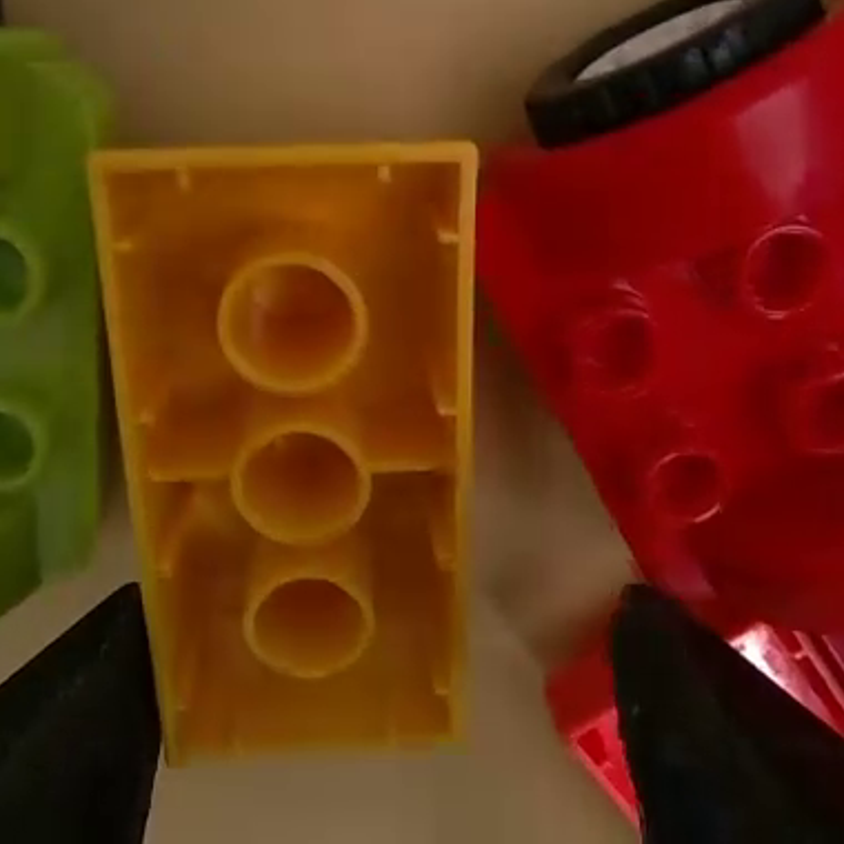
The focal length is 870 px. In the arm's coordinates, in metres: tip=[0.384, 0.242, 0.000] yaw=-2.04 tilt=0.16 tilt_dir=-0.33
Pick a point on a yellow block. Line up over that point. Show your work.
Yellow block: pixel (303, 556)
Where the gripper would land: (387, 634)
Offset right in the picture ≈ -0.009 m
Offset up in the picture ≈ 0.011 m
Picture right, in the arm's axes = (cos(yaw), sin(yaw)) = (cos(-2.04), sin(-2.04)) = (-0.452, -0.892)
Picture up, in the arm's axes = (-sin(yaw), cos(yaw)) = (0.892, -0.452)
Move = offset right × picture right + offset up × picture up = -0.009 × (-0.452, -0.892) + 0.011 × (0.892, -0.452) = (0.014, 0.003) m
Target = tip + move = (0.384, 0.242) + (0.014, 0.003) = (0.398, 0.245) m
Length of the move = √(0.014² + 0.003²) = 0.014 m
Lined up to begin with (within 0.02 m)? 0.014 < 0.02, so yes
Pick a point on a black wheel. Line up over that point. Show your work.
Black wheel: pixel (676, 56)
Where the gripper would land: (387, 634)
Offset right in the picture ≈ 0.024 m
Offset up in the picture ≈ 0.061 m
Picture right, in the arm's axes = (cos(yaw), sin(yaw)) = (cos(-2.04), sin(-2.04)) = (-0.452, -0.892)
Picture up, in the arm's axes = (-sin(yaw), cos(yaw)) = (0.892, -0.452)
Move = offset right × picture right + offset up × picture up = 0.024 × (-0.452, -0.892) + 0.061 × (0.892, -0.452) = (0.044, -0.049) m
Target = tip + move = (0.384, 0.242) + (0.044, -0.049) = (0.428, 0.193) m
Length of the move = √(0.044² + (-0.049)²) = 0.066 m
Lined up to begin with (within 0.02 m)? 0.066 ≥ 0.02, so no
